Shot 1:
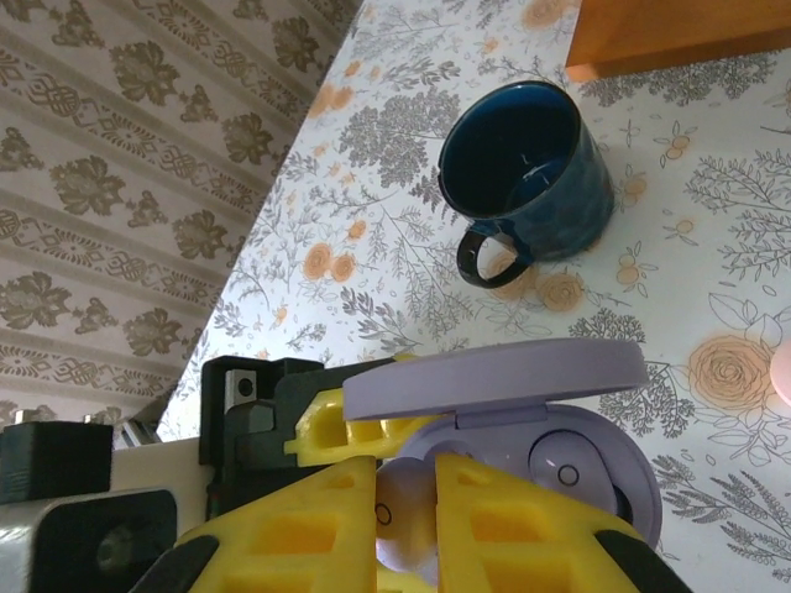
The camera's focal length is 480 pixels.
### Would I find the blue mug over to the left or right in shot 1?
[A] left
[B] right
[B] right

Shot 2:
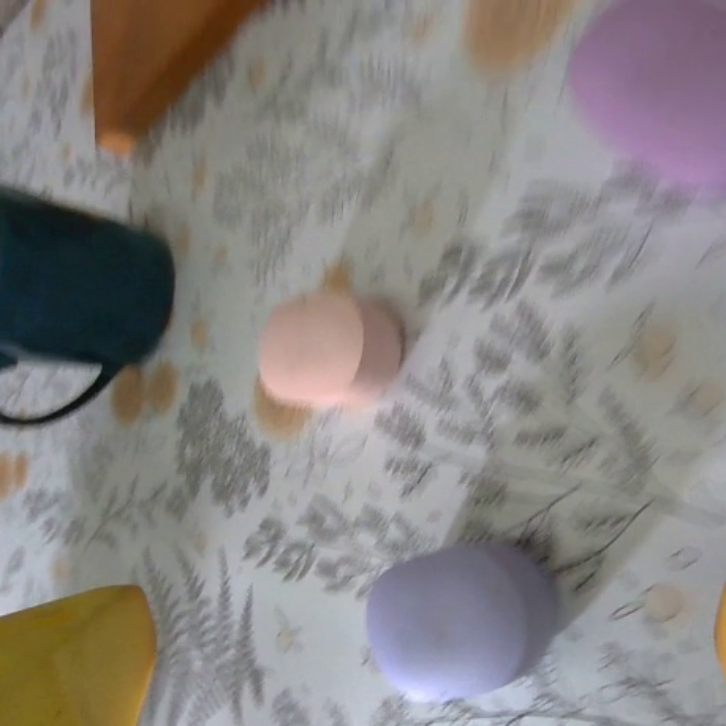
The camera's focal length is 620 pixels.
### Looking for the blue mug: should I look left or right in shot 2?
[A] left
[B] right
[A] left

